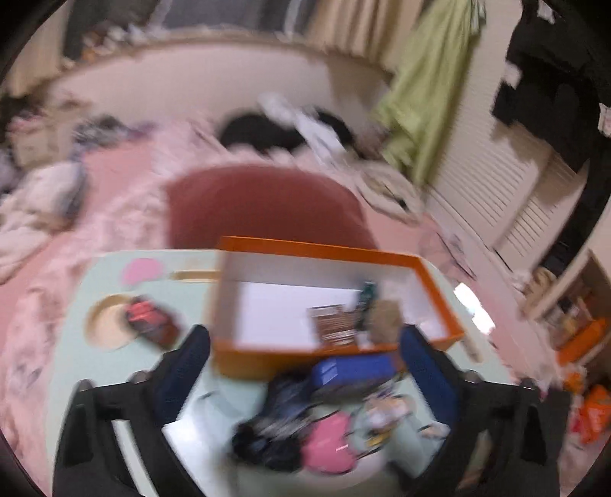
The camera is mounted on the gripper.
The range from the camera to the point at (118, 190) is 60.5 centimetres.
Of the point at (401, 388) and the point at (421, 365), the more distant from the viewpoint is the point at (401, 388).
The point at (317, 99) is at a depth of 110.7 centimetres.
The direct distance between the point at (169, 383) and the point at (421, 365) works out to 9.9 centimetres.
